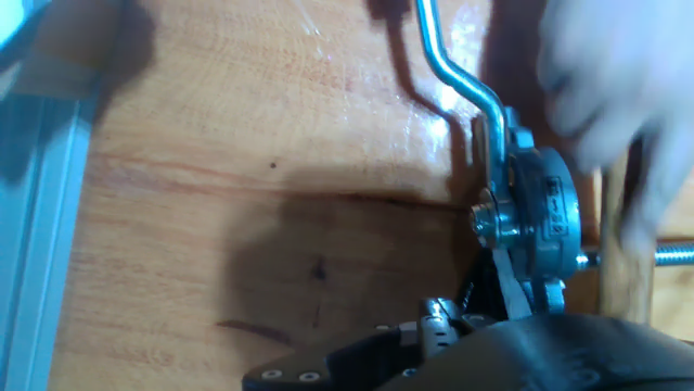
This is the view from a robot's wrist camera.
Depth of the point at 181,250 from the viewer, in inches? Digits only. 14.8
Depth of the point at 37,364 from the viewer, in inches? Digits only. 15.6
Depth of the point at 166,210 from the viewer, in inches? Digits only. 14.7
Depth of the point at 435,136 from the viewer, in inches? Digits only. 13.9
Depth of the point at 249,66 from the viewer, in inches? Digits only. 14.1
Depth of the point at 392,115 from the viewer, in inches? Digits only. 13.9
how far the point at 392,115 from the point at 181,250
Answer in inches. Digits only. 7.5
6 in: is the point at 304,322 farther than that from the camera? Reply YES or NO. YES.
